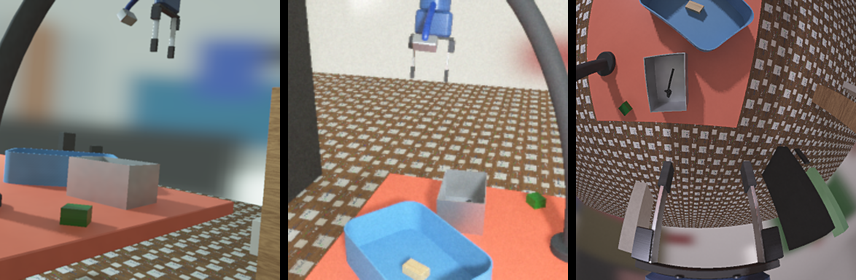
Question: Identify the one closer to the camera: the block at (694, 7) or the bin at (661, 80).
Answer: the block

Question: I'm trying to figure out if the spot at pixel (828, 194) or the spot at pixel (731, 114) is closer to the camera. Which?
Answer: the spot at pixel (731, 114)

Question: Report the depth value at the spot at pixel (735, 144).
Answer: about 60.3 inches

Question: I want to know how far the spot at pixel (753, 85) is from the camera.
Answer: about 44.4 inches

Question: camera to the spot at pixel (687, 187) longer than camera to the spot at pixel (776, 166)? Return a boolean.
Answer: true

